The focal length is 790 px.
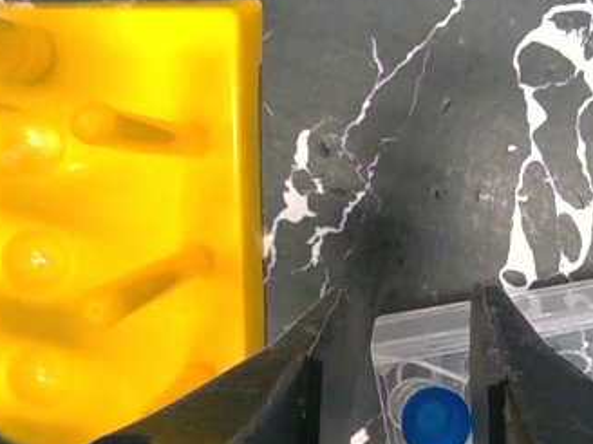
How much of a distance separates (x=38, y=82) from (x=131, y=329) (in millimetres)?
69

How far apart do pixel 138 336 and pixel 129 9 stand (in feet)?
0.286

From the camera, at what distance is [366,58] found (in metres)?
0.221

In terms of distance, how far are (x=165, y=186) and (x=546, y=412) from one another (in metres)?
0.155

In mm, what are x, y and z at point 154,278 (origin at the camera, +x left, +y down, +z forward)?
(29, 12, 176)

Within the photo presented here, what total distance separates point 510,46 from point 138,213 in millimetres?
112

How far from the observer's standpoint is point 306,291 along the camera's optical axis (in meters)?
0.230

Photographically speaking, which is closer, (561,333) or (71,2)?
(561,333)

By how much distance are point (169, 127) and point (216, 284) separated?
52 mm

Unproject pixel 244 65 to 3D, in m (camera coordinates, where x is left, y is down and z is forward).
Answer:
(0.013, -0.042, 0.217)

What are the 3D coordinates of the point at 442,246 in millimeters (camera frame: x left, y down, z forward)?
(-42, 7, 223)

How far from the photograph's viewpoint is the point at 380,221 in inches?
8.85

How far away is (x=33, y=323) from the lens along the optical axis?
0.227 m

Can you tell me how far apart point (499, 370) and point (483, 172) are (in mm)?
131

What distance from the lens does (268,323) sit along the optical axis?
23.2cm

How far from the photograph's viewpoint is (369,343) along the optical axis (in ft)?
0.747

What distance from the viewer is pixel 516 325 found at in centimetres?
11.4

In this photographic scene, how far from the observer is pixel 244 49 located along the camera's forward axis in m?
0.217

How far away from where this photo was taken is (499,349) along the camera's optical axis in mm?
103

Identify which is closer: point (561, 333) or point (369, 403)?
point (561, 333)
